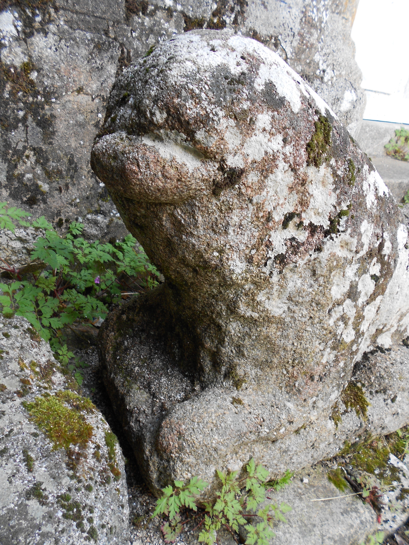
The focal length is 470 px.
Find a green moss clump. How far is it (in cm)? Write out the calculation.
Position in the image: (59, 421)
Opposite edges: (32, 402), (88, 441)
Apparent span = √((88 − 32)² + (441 − 402)²) = 68 px
Real span ≈ 8.5 cm
Depth = focal length × real span / apparent span = 470 × 8.5 / 68 = 58.8 cm
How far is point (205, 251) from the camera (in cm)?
61.3
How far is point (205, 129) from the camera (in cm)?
53.5
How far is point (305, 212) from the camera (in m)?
0.63
